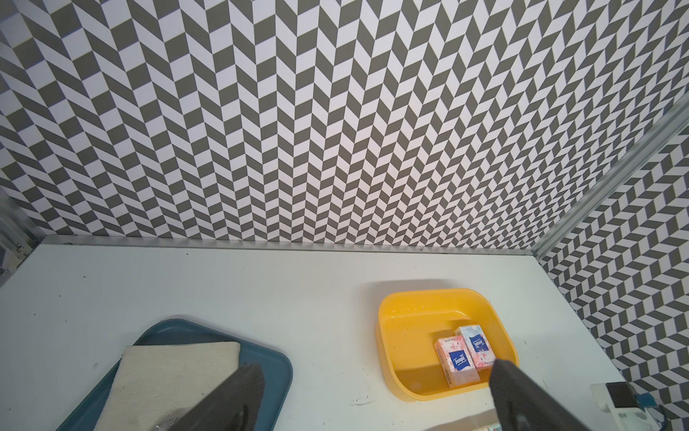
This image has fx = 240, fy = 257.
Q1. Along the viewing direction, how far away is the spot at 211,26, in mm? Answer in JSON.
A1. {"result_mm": 274}

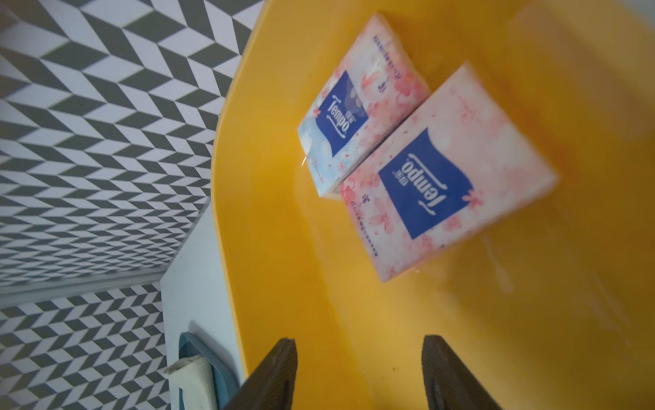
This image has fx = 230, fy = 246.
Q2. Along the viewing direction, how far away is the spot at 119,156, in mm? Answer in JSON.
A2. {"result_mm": 244}

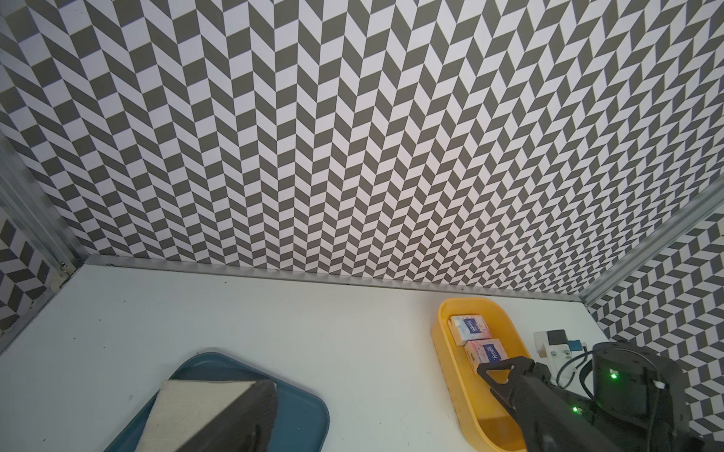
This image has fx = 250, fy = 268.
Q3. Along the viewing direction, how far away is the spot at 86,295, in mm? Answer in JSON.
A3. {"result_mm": 391}

